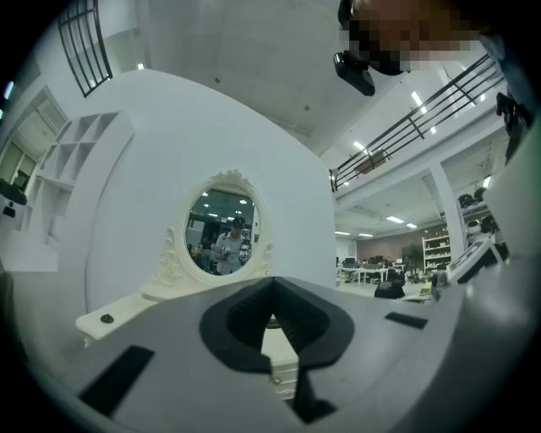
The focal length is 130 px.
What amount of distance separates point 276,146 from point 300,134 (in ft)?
12.967

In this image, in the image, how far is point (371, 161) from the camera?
7.415ft

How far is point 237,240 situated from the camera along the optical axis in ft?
2.381

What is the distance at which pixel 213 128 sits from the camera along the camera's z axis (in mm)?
828

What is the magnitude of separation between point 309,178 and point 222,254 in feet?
2.904

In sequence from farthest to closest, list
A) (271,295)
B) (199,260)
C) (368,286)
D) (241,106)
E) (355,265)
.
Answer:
(355,265)
(368,286)
(241,106)
(199,260)
(271,295)

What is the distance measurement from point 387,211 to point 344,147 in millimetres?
2708

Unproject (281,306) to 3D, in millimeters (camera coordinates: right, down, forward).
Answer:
(9, 73, 89)

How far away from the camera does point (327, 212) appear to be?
1.013 m

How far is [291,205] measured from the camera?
87.9 centimetres

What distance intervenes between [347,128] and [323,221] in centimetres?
414.8

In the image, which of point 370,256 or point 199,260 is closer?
point 199,260

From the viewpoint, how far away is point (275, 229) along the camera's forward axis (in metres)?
0.786

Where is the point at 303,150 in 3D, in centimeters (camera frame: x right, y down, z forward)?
(30.8, -61.8, 110.6)

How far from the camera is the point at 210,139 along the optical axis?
79.6 cm

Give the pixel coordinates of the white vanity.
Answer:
(118, 310)

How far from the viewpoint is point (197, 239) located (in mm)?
643

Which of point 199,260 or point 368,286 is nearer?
point 199,260
